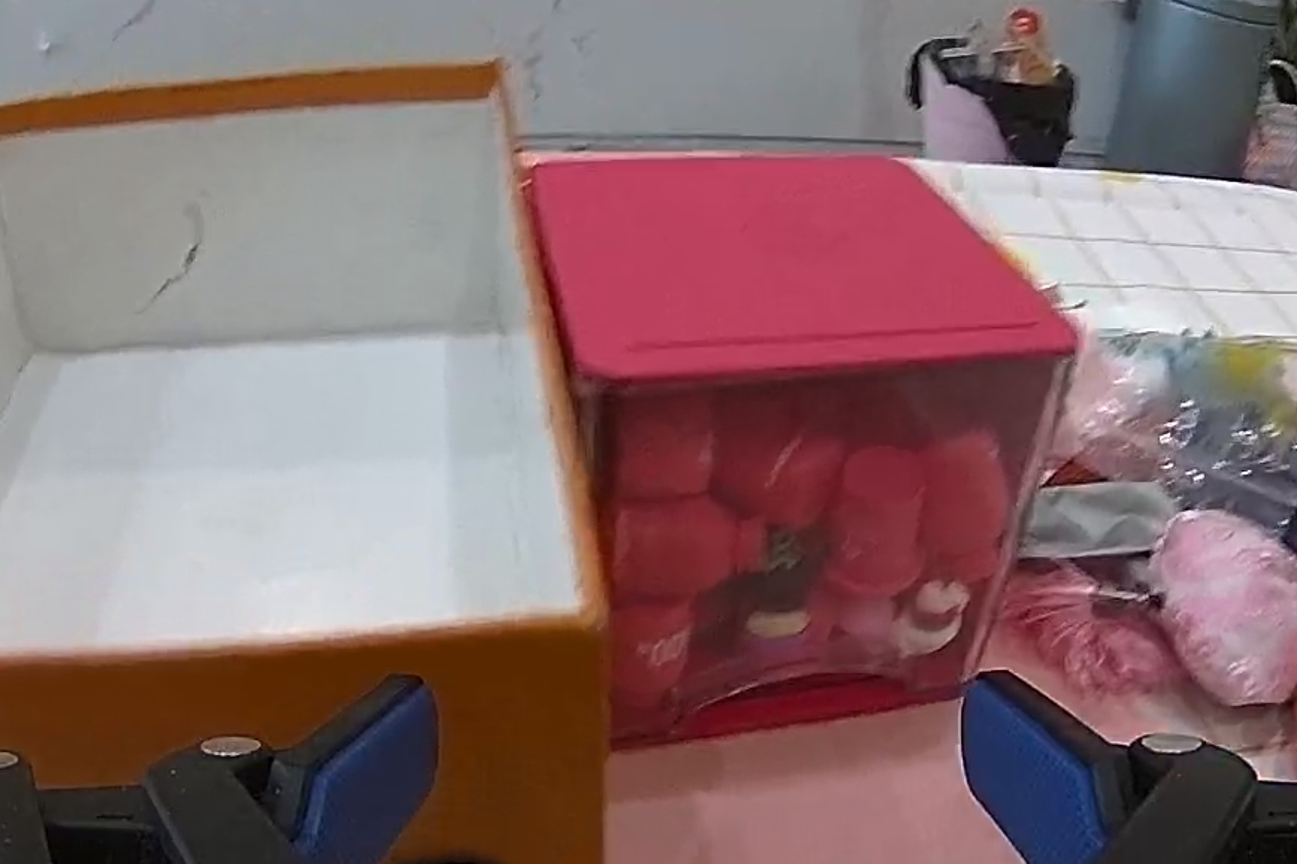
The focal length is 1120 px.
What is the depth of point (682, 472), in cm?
25.0
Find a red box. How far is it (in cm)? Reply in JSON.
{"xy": [821, 378], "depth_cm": 24.5}
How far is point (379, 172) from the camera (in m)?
0.408
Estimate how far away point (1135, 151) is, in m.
1.740
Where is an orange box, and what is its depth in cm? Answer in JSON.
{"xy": [166, 424], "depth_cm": 38.3}
